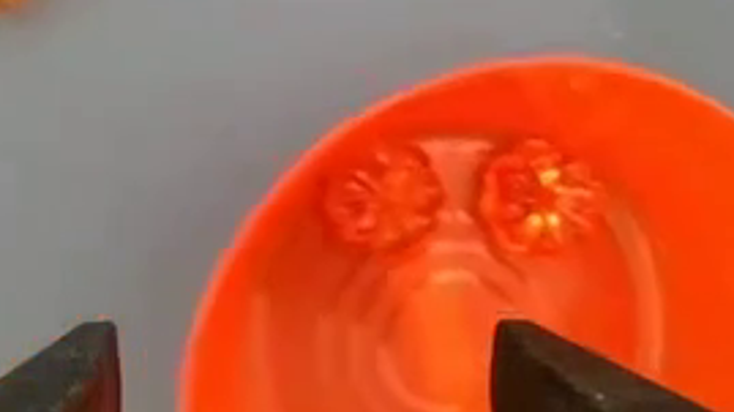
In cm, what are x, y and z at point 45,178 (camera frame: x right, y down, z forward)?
(-6.5, -0.6, 17.1)

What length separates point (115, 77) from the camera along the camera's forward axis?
172mm

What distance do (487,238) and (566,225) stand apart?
16mm

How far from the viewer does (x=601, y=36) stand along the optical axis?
19.2cm

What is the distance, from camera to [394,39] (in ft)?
0.600

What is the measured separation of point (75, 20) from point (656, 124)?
0.108m

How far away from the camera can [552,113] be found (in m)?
0.174

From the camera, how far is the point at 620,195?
0.625 feet

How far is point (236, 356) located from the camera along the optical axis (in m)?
0.177

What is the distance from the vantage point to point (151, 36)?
172mm

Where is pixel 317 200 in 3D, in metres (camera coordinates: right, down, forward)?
(-0.011, -0.001, 0.179)

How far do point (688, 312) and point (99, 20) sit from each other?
5.23 inches

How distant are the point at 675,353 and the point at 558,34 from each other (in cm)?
7.1

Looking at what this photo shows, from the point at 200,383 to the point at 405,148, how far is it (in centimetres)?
6.5

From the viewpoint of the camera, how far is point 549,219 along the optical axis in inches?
7.38

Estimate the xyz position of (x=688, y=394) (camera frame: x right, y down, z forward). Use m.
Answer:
(0.065, 0.039, 0.195)

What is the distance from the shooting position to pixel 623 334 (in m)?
0.201

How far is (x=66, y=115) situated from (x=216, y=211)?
3.6 cm
